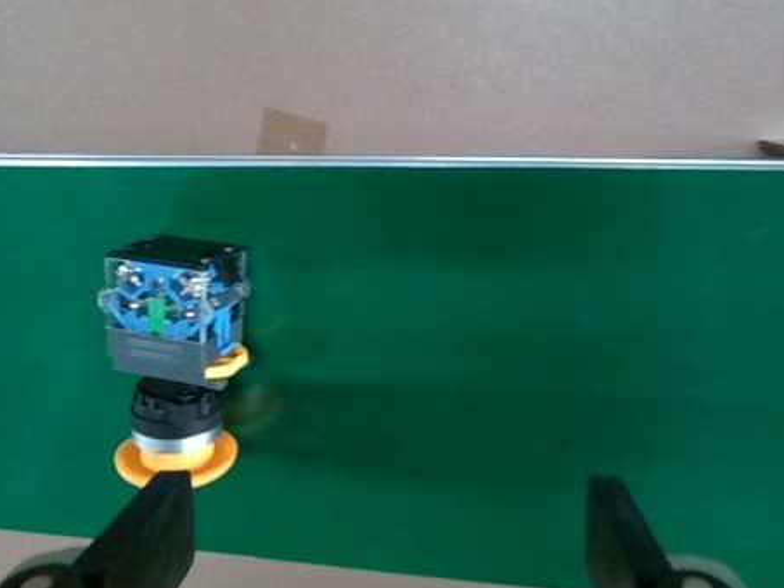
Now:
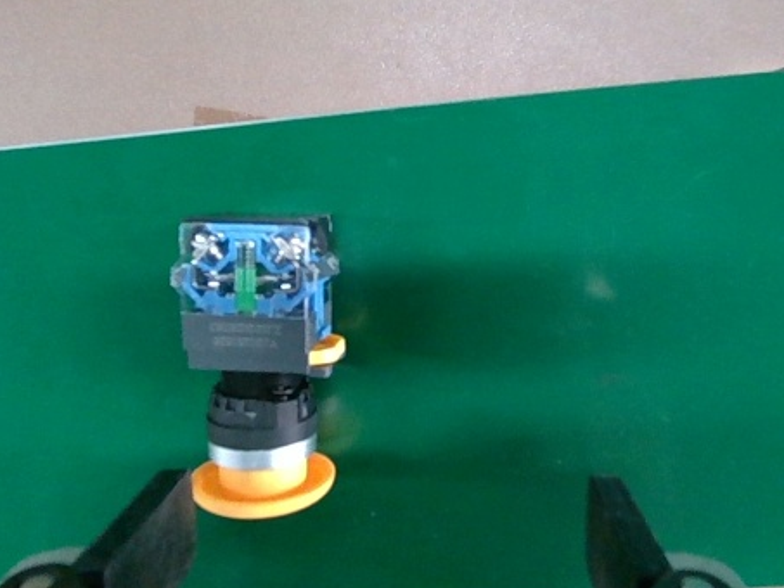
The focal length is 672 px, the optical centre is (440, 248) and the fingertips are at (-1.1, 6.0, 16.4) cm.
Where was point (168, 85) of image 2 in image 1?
[241, 86]
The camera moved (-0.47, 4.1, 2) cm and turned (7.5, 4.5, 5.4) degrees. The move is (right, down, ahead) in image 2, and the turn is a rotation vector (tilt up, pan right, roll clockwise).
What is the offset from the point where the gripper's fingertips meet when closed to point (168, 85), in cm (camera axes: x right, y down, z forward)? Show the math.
Match in image 1: (241, 86)
Lens distortion: small
Without the rotation = (241, 86) rotated by (-7.5, -4.5, -5.4) degrees = (177, 195)
Parallax in y = 195 − 85 = 110 px
Pixels from centre = 195 − 248 = -53 px
Depth = (focal length × move down − pixels from centre × move ahead) ÷ parallax = (672 × 4.1 − (-53) × 2) ÷ 110 = (2755.2 − (-106)) ÷ 110 = 2861.2 ÷ 110 = 26.0 cm
Right of the camera = (x − centre x) × depth ÷ focal length = (168 − 440) × 26.0 ÷ 672 = -10.5 cm
Down from the camera = (y − centre y) × depth ÷ focal length = (85 − 248) × 26.0 ÷ 672 = -6.3 cm
From the fingertips = (right, down, depth) − fingertips = (-10.5, -6.3, 26.0) − (-1.1, 6.0, 16.4) = (-9.4, -12.3, 9.6) cm
If I closed now, would that point be between the fingertips? no
